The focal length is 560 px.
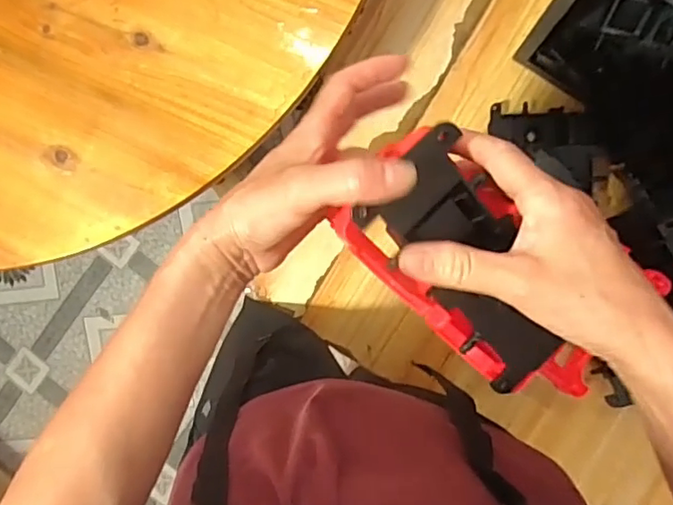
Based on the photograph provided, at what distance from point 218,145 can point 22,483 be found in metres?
0.346

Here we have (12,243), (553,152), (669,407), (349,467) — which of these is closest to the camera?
(669,407)

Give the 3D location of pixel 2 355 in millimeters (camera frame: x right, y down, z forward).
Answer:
(-814, 250, 1301)

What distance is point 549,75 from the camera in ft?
2.258

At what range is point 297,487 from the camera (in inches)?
12.67

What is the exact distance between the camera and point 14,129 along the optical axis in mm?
556

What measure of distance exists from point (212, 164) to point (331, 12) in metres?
0.189

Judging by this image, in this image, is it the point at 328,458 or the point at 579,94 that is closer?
the point at 328,458

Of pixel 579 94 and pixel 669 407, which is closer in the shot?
pixel 669 407

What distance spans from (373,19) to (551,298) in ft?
1.793

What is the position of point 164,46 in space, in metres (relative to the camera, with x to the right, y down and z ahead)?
(-0.176, -0.210, 0.545)

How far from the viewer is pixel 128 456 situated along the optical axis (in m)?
0.302

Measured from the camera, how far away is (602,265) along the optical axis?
27.9 cm

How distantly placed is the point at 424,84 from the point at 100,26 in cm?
39.1

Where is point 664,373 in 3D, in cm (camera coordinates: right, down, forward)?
(14.5, 5.3, 27.2)

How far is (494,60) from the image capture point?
0.705 metres

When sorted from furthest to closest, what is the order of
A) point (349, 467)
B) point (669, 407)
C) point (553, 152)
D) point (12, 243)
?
point (553, 152) → point (12, 243) → point (349, 467) → point (669, 407)

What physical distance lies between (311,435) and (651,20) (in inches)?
22.51

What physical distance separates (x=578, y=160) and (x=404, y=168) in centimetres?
43.9

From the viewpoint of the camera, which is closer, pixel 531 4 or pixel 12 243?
pixel 12 243

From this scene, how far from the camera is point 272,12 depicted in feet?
1.786

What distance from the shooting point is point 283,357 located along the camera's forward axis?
554 millimetres

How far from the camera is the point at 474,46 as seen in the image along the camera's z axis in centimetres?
70.9
